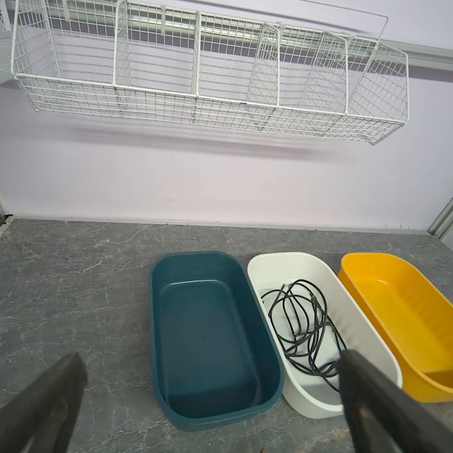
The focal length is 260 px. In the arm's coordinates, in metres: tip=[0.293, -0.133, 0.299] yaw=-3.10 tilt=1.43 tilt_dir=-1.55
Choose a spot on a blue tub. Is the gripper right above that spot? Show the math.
Blue tub: pixel (192, 257)
Going straight down, the gripper lands: below the image
Error right in the image ≈ 0.011 m
Error up in the image ≈ 0.299 m
Image right, in the arm's axes = (cos(yaw), sin(yaw)) = (cos(-3.10), sin(-3.10)) = (-0.999, -0.042)
Image up, in the arm's axes = (-sin(yaw), cos(yaw)) = (0.042, -0.999)
Move = error right · image right + error up · image up = 0.011 · (-0.999, -0.042) + 0.299 · (0.042, -0.999) = (0.002, -0.299) m
Goal = tip + move = (0.293, -0.133) + (0.002, -0.299) = (0.295, -0.432) m
Length of the move = √(0.002² + (-0.299)²) = 0.299 m
Lined up (within 0.02 m)? 0.299 ≥ 0.02, so no
